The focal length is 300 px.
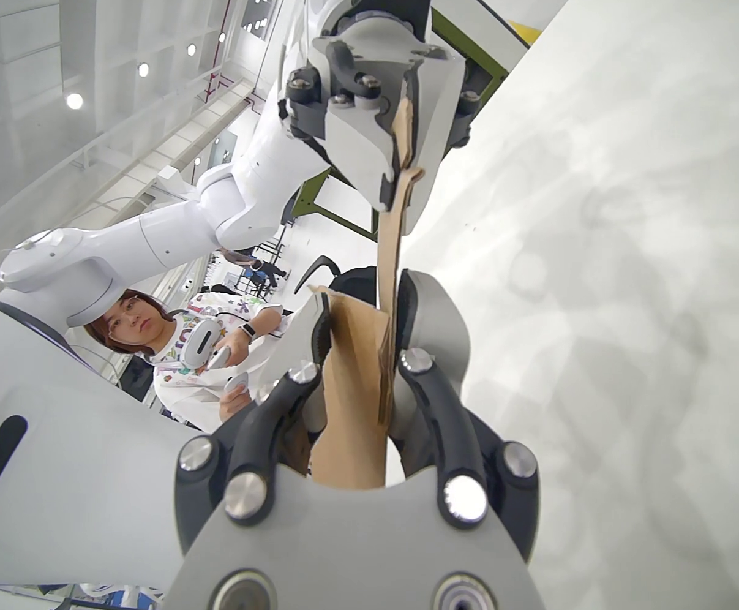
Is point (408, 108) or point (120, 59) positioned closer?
point (408, 108)

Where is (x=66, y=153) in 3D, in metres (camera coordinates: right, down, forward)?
(-3.868, -1.915, 3.317)

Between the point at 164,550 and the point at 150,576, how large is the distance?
0.108ft

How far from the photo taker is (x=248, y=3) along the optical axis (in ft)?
13.12

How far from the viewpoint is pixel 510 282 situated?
0.29 metres

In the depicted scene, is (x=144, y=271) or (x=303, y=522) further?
(x=144, y=271)

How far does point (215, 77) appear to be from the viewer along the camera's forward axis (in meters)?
4.62

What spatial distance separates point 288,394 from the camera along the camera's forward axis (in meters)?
0.08

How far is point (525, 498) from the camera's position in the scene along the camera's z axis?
0.06 m

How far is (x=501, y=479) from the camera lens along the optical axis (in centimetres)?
6.3

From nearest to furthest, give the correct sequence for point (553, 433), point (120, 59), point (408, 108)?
point (408, 108) < point (553, 433) < point (120, 59)

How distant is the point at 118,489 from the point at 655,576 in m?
0.48

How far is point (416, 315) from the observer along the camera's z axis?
0.328 ft

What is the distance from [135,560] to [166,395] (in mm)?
669

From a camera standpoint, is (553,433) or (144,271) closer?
(553,433)

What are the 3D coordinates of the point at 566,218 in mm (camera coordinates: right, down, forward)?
(179, -78, 250)

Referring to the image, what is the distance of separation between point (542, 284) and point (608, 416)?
0.389 ft

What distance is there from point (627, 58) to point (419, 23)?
234mm

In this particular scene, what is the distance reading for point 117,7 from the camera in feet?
9.34

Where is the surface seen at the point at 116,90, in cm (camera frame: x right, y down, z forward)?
(-338.1, -284.9, 345.6)

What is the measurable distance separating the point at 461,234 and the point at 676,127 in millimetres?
230

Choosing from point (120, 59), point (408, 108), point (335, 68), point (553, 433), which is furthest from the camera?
point (120, 59)

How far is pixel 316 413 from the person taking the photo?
86 millimetres
